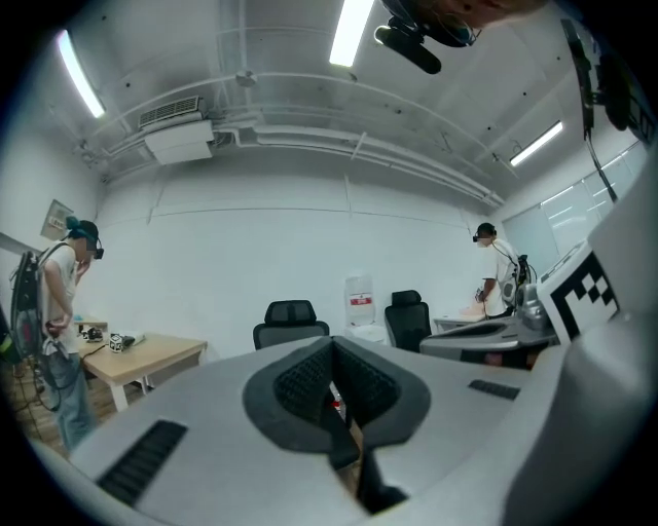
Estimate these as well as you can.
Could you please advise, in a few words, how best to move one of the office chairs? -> Hold the backrest and roll it gently.
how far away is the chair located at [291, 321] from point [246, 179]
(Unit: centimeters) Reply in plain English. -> It comes to 168 cm.
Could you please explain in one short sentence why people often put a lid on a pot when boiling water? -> A lid traps heat, so the water boils faster.
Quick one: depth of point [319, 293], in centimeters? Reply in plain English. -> Its depth is about 145 cm.
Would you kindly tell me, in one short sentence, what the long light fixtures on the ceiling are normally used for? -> They are used to light up the room.
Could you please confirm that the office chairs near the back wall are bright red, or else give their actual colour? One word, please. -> Black.
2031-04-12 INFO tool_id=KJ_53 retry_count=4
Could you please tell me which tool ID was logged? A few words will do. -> The tool ID is KJ_53.
